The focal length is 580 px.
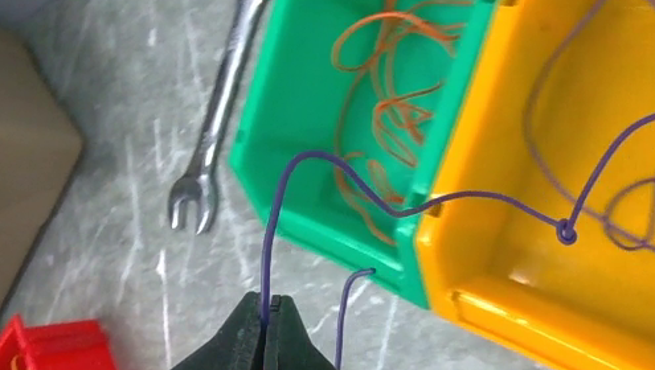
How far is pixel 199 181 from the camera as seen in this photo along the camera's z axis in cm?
43.9

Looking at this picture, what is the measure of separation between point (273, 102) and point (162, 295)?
0.739ft

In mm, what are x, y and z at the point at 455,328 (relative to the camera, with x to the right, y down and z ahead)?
(71, 80, 319)

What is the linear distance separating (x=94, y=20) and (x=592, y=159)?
0.458 metres

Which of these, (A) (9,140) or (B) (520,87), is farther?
(A) (9,140)

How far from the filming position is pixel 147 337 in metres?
0.470

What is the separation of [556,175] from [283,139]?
146 millimetres

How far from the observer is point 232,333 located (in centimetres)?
10.6

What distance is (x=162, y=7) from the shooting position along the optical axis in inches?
19.19

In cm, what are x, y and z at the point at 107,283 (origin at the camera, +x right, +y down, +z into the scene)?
(-20.1, 9.0, 50.6)

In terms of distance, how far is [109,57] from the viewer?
1.731ft

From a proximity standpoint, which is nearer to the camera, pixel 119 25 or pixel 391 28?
pixel 391 28

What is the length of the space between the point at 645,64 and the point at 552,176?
0.064m

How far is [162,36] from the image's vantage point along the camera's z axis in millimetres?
485

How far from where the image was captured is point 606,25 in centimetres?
28.7

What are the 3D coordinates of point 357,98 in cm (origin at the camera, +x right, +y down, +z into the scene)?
(1.8, -5.3, 36.1)

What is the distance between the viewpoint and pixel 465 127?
0.242m

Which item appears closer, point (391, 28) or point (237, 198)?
point (391, 28)

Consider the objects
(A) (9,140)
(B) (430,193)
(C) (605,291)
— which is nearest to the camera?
(B) (430,193)

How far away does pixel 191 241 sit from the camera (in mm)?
448

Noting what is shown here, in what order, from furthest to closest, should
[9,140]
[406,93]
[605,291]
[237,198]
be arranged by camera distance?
[9,140] → [237,198] → [406,93] → [605,291]

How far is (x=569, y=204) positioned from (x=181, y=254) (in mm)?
290

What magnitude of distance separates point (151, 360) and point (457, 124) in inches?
13.54
